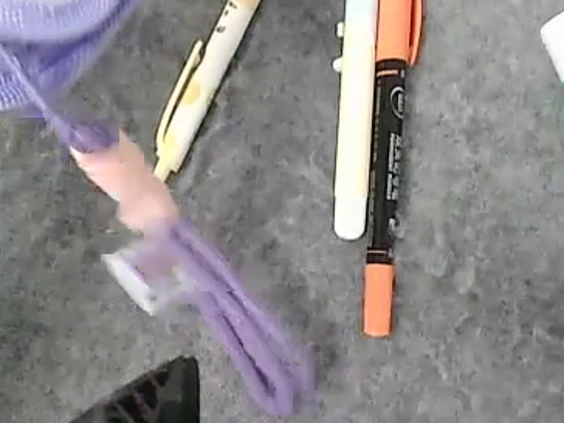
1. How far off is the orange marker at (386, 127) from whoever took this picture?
26.1 centimeters
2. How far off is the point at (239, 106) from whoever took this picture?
27.8 centimeters
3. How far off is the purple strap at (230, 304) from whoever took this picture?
26.3 centimeters
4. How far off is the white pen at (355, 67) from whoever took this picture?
26.5 centimeters
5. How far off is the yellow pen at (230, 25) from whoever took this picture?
27.7 centimeters
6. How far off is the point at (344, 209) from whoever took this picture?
25.6 centimeters
